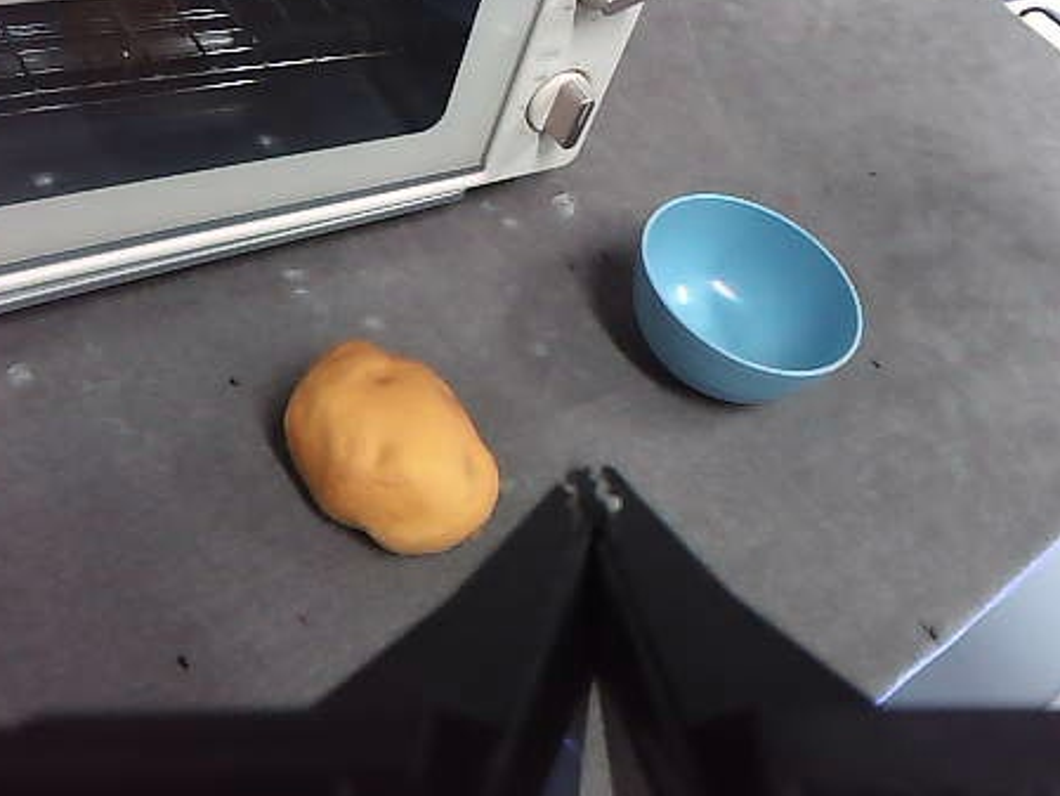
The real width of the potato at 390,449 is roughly 7 centimeters.
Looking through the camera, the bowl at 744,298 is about 58 centimeters away.
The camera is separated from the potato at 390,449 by 40 centimeters.
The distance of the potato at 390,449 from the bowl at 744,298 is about 25 centimeters.
